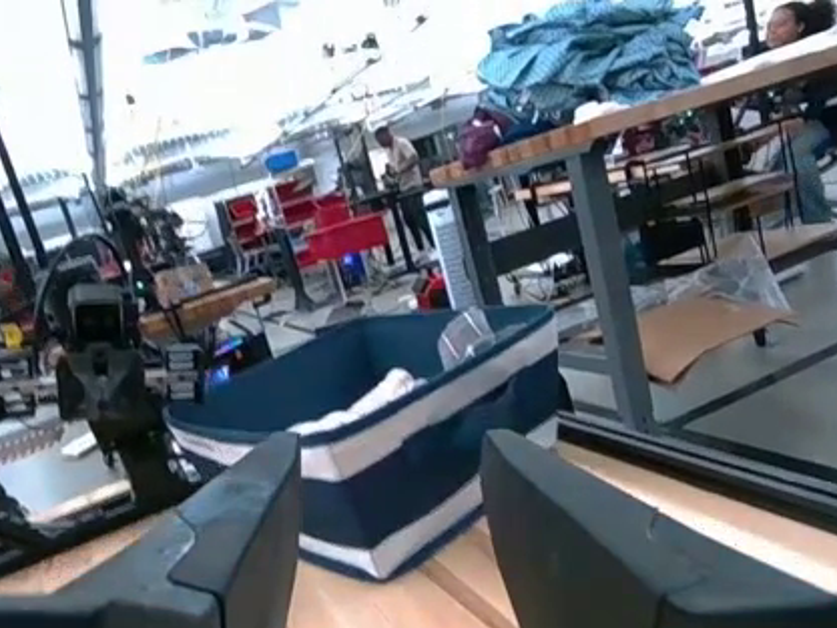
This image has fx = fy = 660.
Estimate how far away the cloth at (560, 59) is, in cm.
173.1
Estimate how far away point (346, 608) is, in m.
0.468
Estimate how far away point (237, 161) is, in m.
5.005
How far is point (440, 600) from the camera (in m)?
0.444
